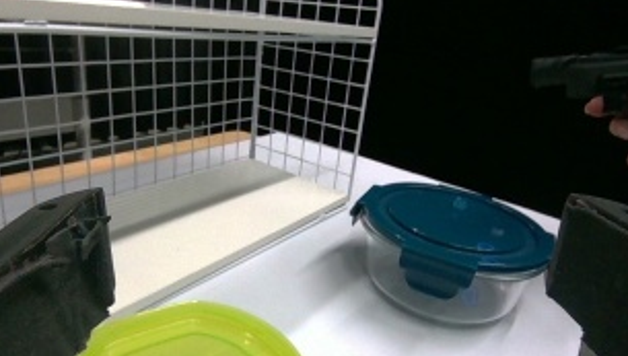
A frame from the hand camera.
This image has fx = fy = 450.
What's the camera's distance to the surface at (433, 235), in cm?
33.1 centimetres
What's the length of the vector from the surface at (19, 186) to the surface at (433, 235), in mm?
421 millimetres
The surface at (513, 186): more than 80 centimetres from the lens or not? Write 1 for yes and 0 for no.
1
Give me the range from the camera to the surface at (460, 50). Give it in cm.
123.1 centimetres
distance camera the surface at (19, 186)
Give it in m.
0.456 metres
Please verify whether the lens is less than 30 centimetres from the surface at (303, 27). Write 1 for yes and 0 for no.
0
